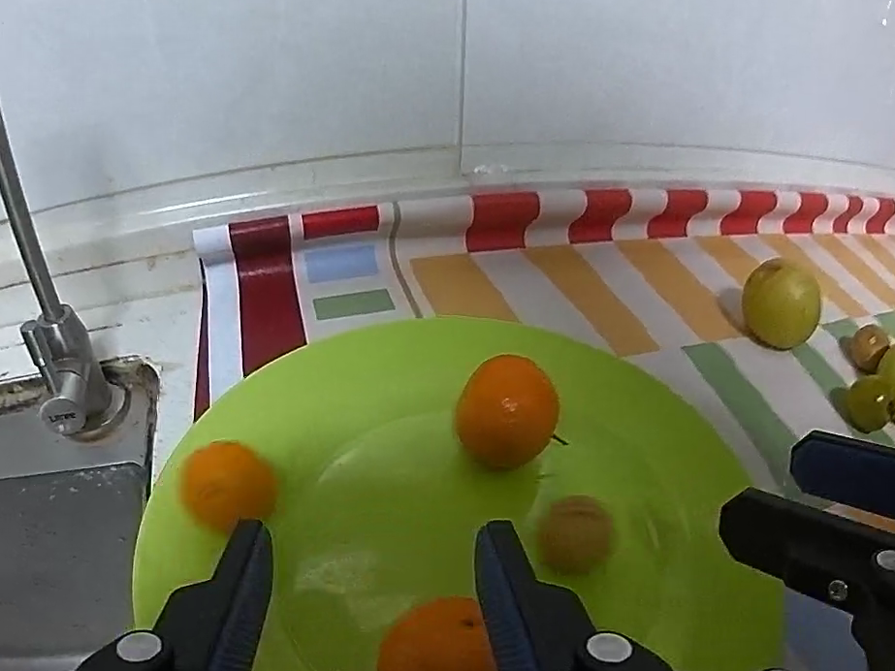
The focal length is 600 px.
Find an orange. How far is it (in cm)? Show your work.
Location: (506, 410)
Edges: (468, 451), (545, 374)
Apparent span = sqrt((545 - 468)**2 + (451 - 374)**2) = 109 px
Actual span ~ 4.0 cm
Distance from the camera = focal length * actual span / apparent span = 600 * 4.0 / 109 = 22.0 cm
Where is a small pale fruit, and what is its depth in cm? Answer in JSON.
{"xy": [781, 297], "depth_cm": 26.1}
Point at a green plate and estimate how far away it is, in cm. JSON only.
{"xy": [382, 502], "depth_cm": 21.3}
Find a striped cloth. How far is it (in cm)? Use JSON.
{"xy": [641, 274], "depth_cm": 33.7}
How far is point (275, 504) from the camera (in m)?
0.209
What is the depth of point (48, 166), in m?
0.280
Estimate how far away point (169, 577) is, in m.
0.175
